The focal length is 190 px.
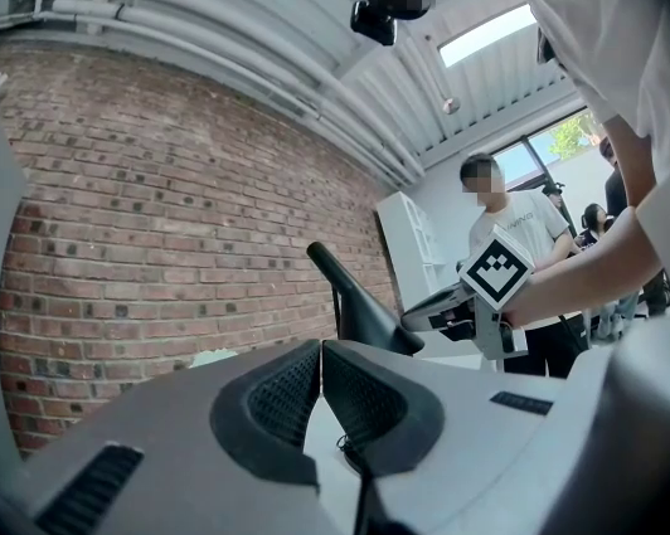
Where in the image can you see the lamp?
[360,305]

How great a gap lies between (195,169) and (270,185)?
0.382 metres

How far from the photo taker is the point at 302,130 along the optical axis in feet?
4.229

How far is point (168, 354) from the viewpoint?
17.33 inches

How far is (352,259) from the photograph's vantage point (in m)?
1.285

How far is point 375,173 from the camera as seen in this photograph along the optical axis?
2196 mm

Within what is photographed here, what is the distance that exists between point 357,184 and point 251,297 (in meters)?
1.438

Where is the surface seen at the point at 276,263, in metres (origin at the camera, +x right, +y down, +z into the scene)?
(-0.264, -0.015, 0.833)

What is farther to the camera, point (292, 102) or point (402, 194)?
point (402, 194)

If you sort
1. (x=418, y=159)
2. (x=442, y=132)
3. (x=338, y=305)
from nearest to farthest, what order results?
(x=338, y=305), (x=442, y=132), (x=418, y=159)

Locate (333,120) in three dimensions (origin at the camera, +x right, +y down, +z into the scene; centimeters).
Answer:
(0.5, -122.9, 132.4)

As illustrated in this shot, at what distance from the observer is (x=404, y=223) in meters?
1.534

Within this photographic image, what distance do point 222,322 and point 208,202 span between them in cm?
47.8

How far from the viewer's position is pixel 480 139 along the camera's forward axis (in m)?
1.940

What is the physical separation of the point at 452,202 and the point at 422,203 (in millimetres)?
421

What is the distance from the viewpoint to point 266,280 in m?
0.777

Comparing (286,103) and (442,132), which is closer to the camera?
(286,103)

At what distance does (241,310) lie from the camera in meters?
0.664
